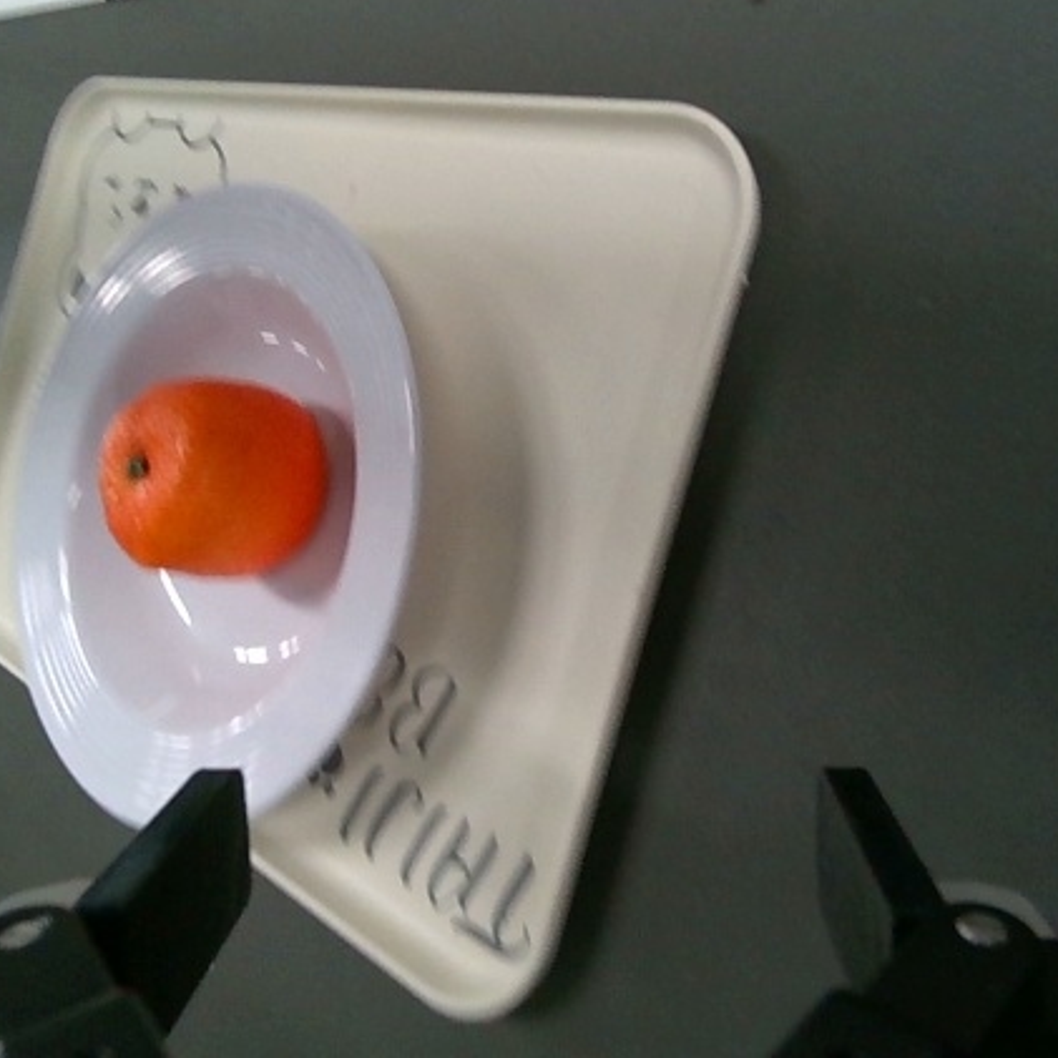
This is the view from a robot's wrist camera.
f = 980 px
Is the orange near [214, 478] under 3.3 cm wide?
nope

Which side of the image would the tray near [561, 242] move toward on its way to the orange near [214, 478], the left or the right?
left

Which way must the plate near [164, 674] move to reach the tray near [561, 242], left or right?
right

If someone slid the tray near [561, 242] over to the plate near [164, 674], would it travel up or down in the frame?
down

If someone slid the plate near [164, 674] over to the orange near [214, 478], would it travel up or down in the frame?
up

